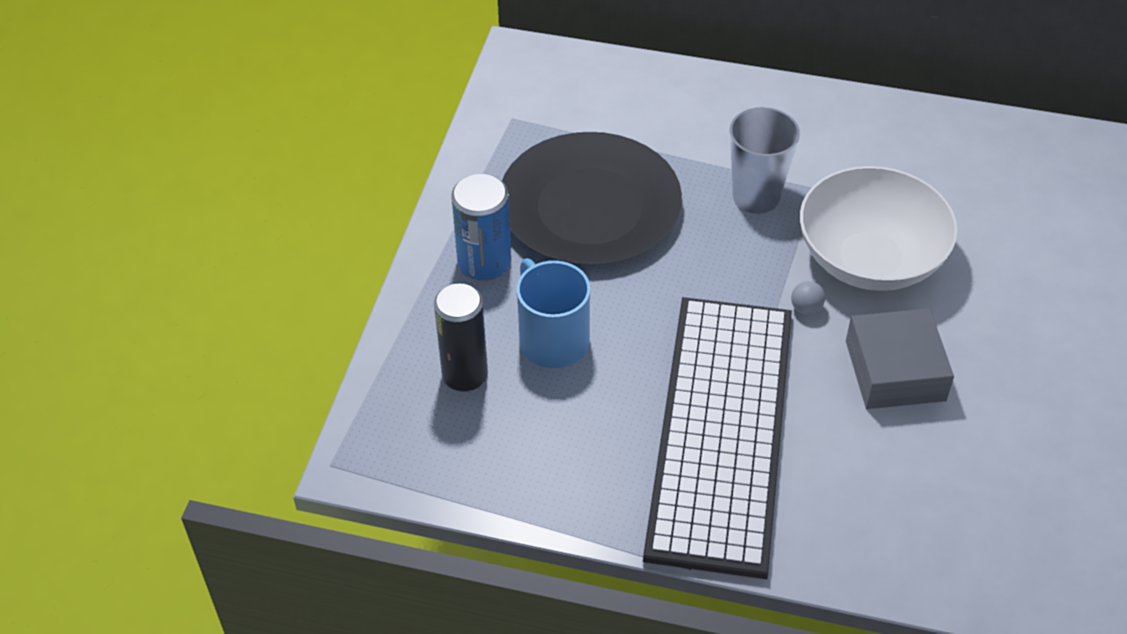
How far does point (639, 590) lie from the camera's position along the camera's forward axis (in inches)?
96.56

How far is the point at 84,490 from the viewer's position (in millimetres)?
2581

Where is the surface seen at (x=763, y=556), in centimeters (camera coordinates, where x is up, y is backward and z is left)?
(-24.7, -157.6, -20.7)

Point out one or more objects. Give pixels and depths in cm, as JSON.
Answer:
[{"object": "plate", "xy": [592, 197], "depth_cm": 191.8}, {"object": "keyboard", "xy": [720, 439], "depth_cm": 167.0}]

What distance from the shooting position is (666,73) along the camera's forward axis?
81.63 inches

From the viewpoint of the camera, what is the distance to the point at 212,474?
2.601 metres

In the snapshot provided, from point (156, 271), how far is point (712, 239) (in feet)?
4.581

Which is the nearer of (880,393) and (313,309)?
(880,393)

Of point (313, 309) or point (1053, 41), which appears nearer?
point (1053, 41)

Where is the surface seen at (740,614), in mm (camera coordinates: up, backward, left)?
(-473, -2424, -282)

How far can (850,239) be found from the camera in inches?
73.70

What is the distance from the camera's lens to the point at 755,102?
2.035 meters

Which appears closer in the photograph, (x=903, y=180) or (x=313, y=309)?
(x=903, y=180)

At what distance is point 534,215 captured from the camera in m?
1.896

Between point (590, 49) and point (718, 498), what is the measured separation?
75.5 centimetres

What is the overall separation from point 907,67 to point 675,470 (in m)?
0.773

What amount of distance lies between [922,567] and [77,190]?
2.039m

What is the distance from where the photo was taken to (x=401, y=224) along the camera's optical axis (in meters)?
2.968
